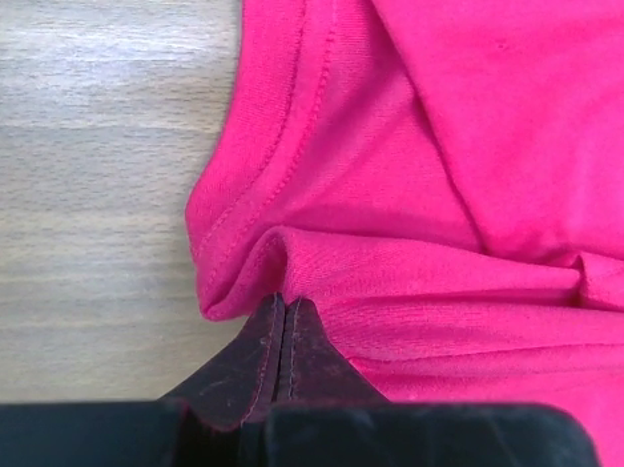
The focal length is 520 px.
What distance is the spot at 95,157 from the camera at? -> 16.5 centimeters
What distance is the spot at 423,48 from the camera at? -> 16.6 centimeters
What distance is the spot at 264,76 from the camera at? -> 16.5 centimeters
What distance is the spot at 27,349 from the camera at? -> 17.6 centimeters
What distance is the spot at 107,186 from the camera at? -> 16.8 centimeters
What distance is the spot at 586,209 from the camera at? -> 19.0 centimeters
